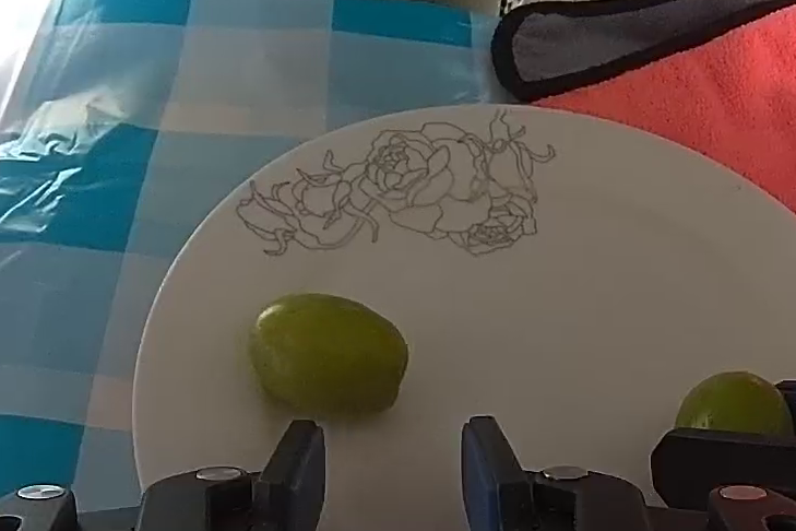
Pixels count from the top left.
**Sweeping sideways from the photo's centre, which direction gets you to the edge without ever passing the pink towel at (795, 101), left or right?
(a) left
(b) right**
a

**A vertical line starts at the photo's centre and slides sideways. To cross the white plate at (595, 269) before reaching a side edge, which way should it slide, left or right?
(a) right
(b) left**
a

